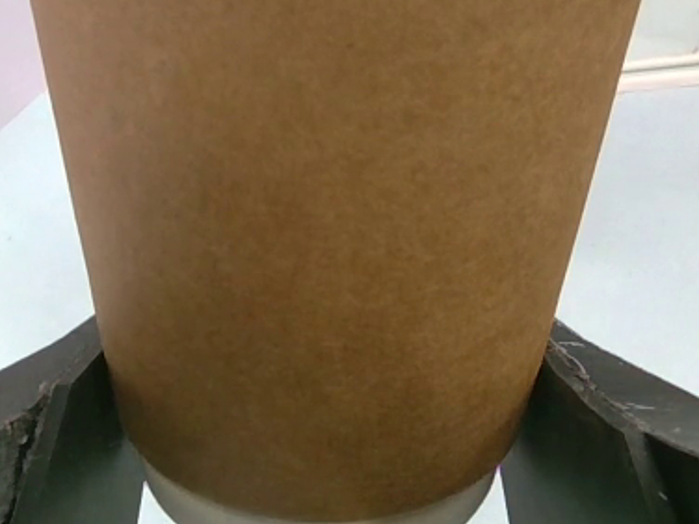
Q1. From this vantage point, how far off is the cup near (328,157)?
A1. 6.8 cm

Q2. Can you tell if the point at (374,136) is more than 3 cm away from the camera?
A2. yes

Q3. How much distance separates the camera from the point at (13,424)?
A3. 8.0 cm

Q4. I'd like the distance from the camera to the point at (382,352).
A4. 8.2 cm

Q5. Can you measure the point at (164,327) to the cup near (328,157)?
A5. 3.2 cm

